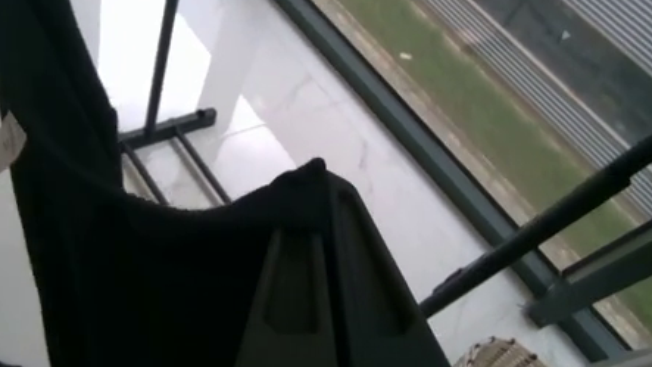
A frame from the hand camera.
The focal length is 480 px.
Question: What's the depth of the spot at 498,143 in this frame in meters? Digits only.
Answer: 1.44

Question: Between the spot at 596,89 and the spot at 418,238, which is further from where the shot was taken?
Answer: spot at 418,238

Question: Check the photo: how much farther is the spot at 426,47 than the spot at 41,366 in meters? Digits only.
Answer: 0.69

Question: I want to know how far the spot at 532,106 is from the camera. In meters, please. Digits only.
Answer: 1.35

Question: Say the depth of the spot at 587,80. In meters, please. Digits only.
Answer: 1.24

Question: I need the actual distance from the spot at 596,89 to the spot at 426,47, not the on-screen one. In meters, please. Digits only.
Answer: 0.48

